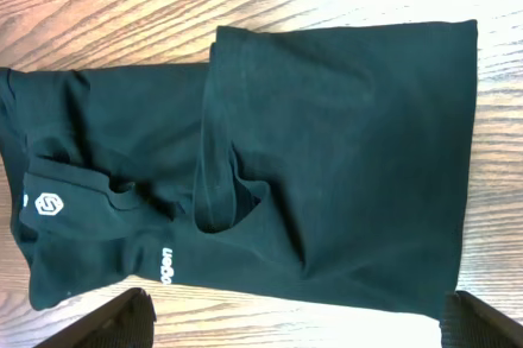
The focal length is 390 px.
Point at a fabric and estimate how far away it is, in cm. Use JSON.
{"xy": [253, 172], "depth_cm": 28.1}
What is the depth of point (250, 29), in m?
0.28
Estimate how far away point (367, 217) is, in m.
0.28
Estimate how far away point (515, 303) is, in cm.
26.4
